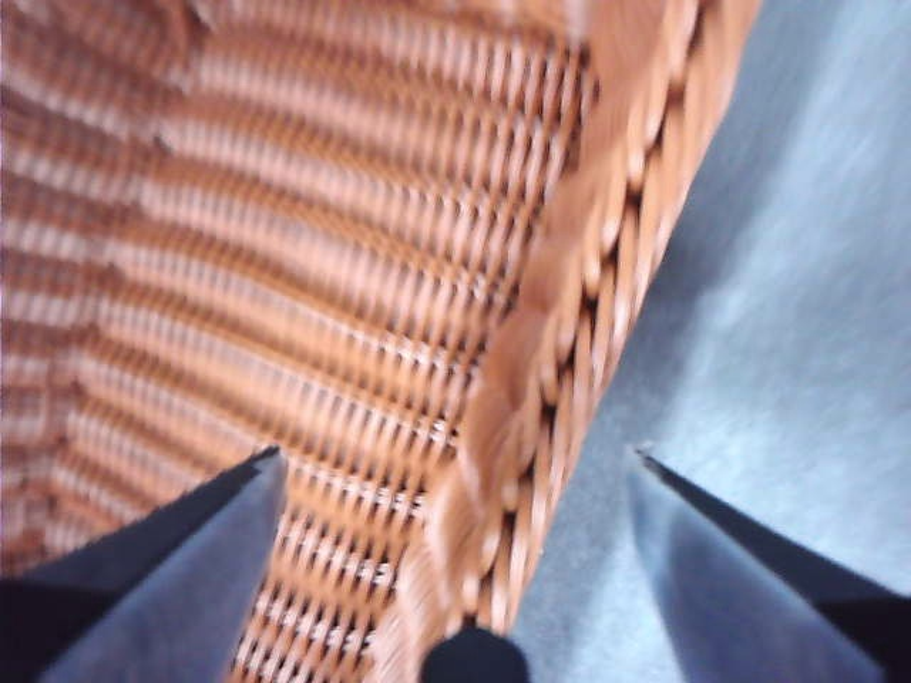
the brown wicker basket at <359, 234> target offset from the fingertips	Left: 32 mm, up: 32 mm and forward: 79 mm.
